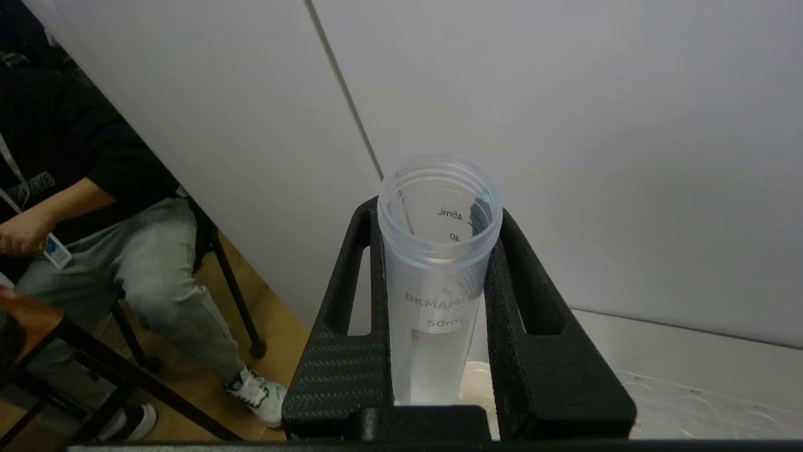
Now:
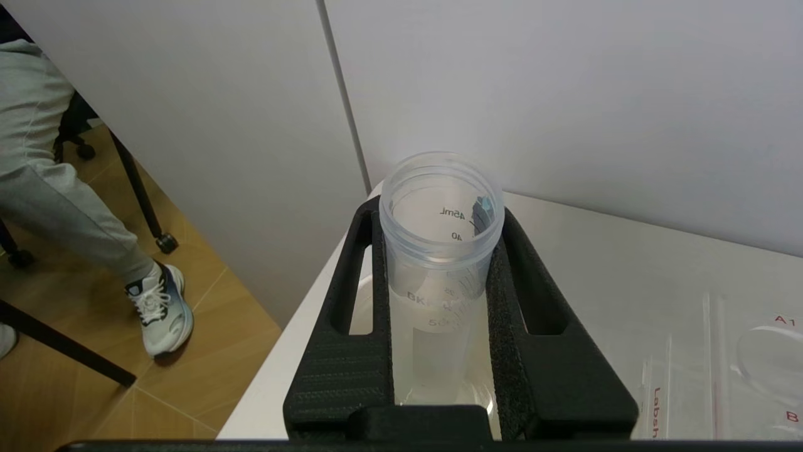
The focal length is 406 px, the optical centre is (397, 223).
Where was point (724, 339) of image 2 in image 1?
[646, 388]
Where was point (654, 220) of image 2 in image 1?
[609, 314]
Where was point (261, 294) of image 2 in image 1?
hidden
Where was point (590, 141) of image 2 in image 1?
[556, 275]
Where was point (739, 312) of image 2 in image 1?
[656, 371]
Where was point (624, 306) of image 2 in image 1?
hidden
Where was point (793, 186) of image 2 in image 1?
[670, 296]
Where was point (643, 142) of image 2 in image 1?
[584, 276]
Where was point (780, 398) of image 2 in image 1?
[674, 421]
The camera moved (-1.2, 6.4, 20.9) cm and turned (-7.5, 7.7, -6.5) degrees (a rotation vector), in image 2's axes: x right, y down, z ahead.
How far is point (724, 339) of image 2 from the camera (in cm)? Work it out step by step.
In image 1: (646, 388)
Lens distortion: small
Corrected for the turn = (646, 388) rotated by (7.5, -7.7, 6.5) degrees = (553, 342)
Parallax in x = 553 - 724 = -171 px
Pixels from centre = 553 - 397 = 156 px
Depth = (focal length · move right - pixels from centre · move ahead) / parallax = (406 · (-1.2) - 156 · 20.9) / (-171) = (-487.2 - 3260.4) / (-171) = -3747.6 / (-171) = 21.9 cm
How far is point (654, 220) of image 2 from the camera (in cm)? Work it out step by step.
In image 1: (609, 314)
Lens distortion: small
Corrected for the turn = (609, 314) rotated by (7.5, -7.7, 6.5) degrees = (532, 275)
Parallax in x = 532 - 654 = -122 px
Pixels from centre = 532 - 397 = 135 px
Depth = (focal length · move right - pixels from centre · move ahead) / parallax = (406 · (-1.2) - 135 · 20.9) / (-122) = (-487.2 - 2821.5) / (-122) = -3308.7 / (-122) = 27.1 cm
